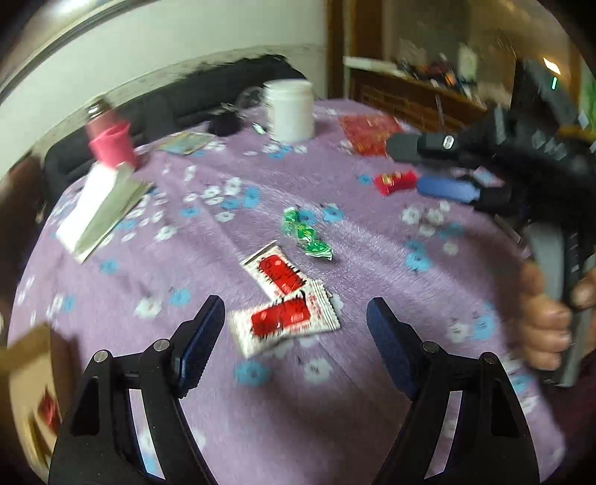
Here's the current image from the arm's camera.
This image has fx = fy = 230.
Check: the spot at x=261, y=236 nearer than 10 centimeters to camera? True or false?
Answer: False.
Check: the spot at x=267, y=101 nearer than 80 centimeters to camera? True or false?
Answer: True.
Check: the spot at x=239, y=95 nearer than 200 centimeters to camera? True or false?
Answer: True.
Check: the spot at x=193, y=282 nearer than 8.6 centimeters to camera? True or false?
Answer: False.
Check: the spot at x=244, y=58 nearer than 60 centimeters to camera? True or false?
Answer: False.
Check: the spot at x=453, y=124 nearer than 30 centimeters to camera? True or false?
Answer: False.
